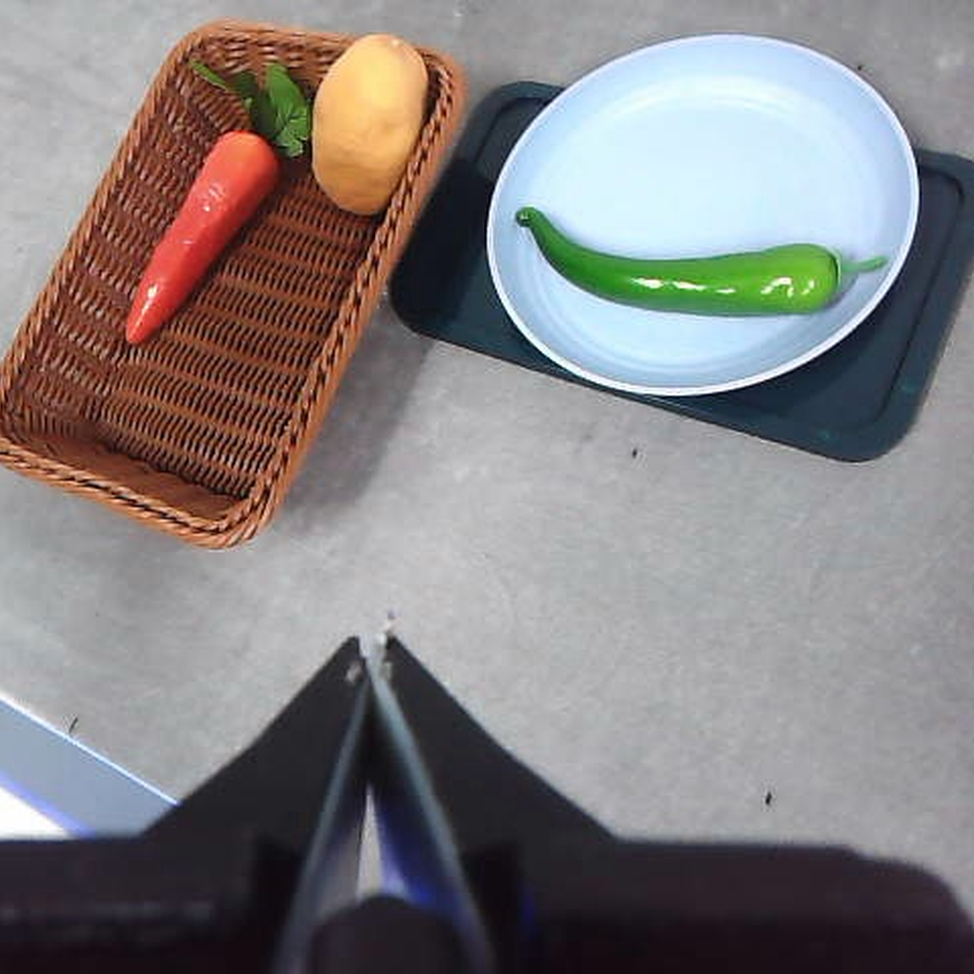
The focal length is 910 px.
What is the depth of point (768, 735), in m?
0.395
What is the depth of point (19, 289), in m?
0.610
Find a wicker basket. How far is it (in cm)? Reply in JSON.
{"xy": [74, 435], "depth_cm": 52.1}
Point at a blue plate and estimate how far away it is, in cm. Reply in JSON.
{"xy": [843, 122], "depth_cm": 44.3}
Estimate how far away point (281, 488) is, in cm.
42.7
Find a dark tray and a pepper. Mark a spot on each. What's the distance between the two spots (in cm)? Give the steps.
Dark tray: pixel (903, 398), depth ≈ 41.4 cm
Pepper: pixel (684, 276), depth ≈ 43.5 cm
Offset across the image ≈ 10.9 cm
Depth offset = 43.5 - 41.4 = 2.1 cm
Total distance = √(offset across the image² + depth offset²) = √(10.9² + 2.1²) = 11.1 cm
